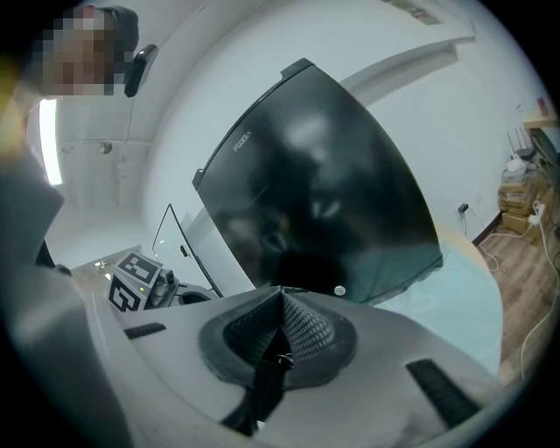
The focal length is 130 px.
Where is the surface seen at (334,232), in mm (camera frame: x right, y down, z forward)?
(88, 18, 205)

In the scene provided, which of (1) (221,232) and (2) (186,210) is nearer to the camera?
(1) (221,232)

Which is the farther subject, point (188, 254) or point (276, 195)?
point (188, 254)

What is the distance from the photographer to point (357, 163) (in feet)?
0.559

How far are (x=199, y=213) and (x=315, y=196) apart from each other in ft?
3.881

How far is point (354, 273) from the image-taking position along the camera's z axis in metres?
0.206

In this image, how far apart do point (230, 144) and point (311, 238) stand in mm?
244

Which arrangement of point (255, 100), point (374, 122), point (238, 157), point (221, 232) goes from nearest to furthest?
point (374, 122) < point (238, 157) < point (221, 232) < point (255, 100)

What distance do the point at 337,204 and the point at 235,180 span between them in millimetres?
199

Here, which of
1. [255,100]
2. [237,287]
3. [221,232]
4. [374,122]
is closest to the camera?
[374,122]

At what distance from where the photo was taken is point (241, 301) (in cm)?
7.6

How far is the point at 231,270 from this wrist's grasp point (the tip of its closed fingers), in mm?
1383

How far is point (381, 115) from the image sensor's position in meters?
0.546

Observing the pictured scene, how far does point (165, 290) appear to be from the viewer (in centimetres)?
14.8

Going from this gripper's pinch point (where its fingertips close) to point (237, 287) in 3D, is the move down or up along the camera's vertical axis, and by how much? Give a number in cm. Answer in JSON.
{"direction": "down", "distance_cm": 67.9}

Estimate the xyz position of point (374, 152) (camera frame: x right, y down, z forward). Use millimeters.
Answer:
(137, -101, 157)

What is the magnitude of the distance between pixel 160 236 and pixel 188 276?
622 mm

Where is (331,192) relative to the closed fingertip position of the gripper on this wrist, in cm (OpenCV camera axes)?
(8.5, -9.8, 8.7)

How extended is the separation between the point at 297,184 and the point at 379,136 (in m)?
0.149

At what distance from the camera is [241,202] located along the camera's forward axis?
10.40 inches

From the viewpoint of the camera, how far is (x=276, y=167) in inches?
8.57

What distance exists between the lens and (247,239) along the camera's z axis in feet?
0.936

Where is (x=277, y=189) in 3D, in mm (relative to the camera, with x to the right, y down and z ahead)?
(-5, -56, 226)

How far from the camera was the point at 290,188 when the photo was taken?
0.712 feet

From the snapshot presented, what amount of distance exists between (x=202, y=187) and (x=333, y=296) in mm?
395

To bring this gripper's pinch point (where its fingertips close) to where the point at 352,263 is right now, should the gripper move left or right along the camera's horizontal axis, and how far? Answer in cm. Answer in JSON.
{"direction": "right", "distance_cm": 13.0}

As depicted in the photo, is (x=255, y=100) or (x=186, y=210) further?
(x=186, y=210)
